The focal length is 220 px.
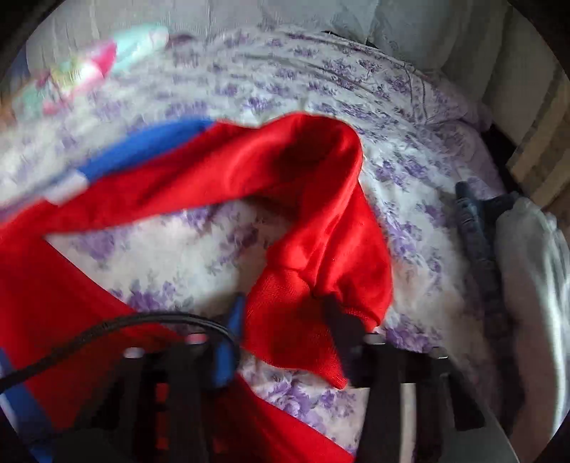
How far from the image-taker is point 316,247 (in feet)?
0.366

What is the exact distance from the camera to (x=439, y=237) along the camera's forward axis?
0.182 m

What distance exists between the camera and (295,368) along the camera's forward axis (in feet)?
0.302

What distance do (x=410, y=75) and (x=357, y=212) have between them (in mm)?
524

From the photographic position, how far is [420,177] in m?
0.244

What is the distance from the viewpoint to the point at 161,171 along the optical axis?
0.424 ft

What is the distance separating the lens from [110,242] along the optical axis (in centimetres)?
10.9

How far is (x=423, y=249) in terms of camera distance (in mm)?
166

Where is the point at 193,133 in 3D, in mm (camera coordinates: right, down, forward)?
(-72, -85, 146)

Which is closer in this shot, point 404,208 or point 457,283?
point 457,283

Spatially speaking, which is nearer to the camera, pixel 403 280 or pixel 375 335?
pixel 375 335

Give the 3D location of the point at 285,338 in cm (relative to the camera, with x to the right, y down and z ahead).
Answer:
(0.0, 4.7, 9.9)

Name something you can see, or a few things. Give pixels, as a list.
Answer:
- dark garment (477, 228)

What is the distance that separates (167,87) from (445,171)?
0.502m

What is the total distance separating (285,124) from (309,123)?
0.053 ft

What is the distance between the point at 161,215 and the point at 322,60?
48.1 centimetres

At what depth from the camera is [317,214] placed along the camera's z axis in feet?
0.354

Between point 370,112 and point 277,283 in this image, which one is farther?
point 370,112
